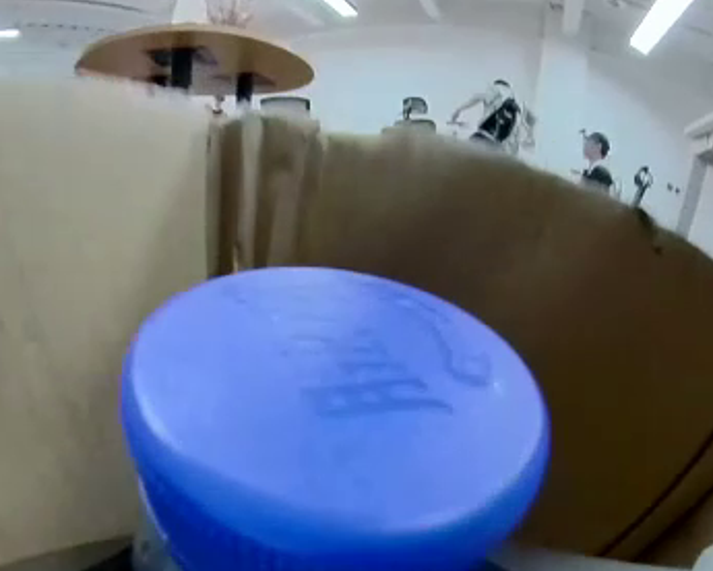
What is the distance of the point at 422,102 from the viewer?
9.063 ft

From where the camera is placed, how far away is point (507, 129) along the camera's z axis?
9.422 feet

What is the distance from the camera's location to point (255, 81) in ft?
4.308

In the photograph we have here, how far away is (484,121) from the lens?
2.908 meters

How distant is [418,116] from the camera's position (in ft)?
9.304
